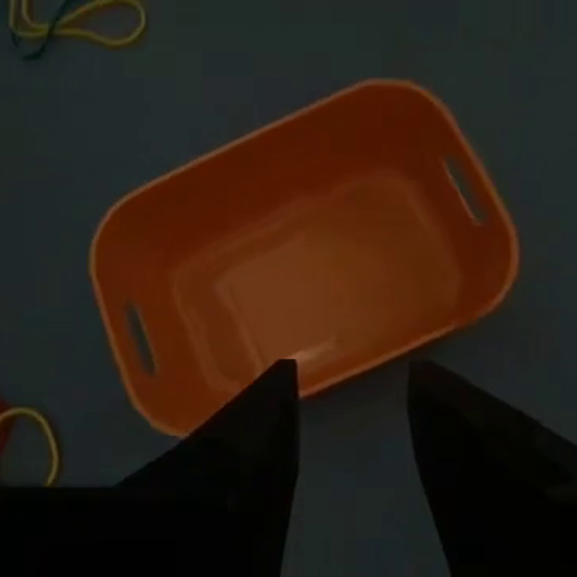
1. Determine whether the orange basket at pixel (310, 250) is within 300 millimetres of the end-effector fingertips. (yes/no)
Yes
